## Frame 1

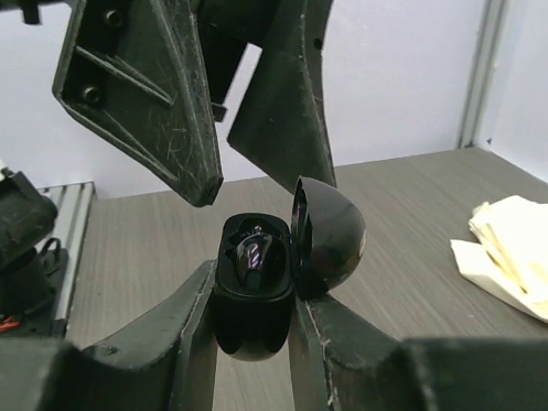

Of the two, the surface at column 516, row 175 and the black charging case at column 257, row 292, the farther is the surface at column 516, row 175.
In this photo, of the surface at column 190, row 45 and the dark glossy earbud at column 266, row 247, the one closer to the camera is the dark glossy earbud at column 266, row 247.
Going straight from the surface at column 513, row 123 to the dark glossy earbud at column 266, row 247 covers 798 mm.
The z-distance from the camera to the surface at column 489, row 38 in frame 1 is 771 mm.
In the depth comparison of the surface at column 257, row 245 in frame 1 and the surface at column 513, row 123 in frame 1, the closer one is the surface at column 257, row 245 in frame 1.
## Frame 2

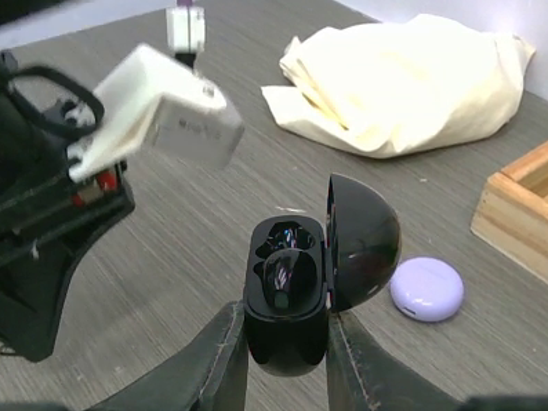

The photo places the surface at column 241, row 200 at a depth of 448 mm.
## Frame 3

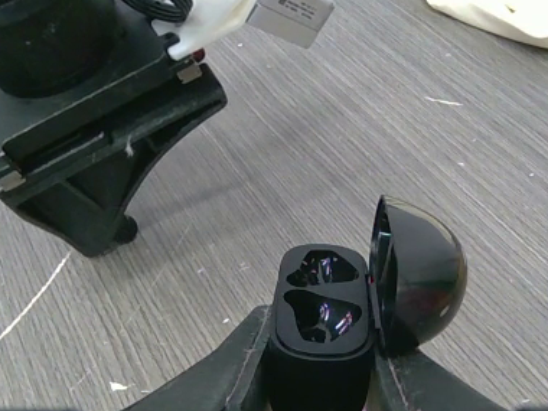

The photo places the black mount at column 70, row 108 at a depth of 218 mm.
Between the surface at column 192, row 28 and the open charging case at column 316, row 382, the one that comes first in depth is the open charging case at column 316, row 382.
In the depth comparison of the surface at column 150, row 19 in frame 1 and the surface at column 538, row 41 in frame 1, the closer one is the surface at column 150, row 19 in frame 1.
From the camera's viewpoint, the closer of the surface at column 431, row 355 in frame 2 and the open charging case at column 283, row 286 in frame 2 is the open charging case at column 283, row 286 in frame 2.
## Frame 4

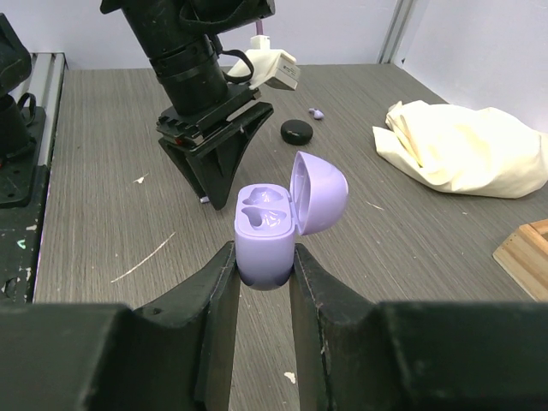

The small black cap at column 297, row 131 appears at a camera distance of 491 mm.
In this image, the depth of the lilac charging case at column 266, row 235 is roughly 105 mm.
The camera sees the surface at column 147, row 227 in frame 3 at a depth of 322 mm.
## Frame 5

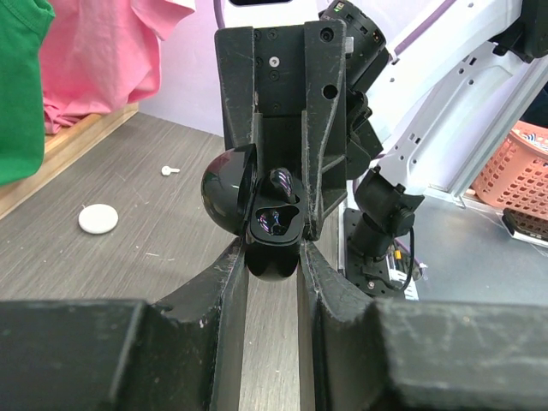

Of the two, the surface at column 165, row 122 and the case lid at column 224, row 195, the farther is the surface at column 165, row 122.
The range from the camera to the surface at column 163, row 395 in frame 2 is 84 mm.
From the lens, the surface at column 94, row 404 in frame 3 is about 253 mm away.
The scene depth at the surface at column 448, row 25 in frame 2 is 531 mm.
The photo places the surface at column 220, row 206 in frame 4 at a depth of 362 mm.
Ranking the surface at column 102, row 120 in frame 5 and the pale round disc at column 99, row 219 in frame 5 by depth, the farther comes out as the surface at column 102, row 120 in frame 5.
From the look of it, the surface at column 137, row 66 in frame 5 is 563 mm from the camera.
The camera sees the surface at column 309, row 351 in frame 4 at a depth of 73 mm.
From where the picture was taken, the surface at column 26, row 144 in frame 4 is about 399 mm away.
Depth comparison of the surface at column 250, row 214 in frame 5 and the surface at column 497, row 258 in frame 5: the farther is the surface at column 497, row 258 in frame 5.
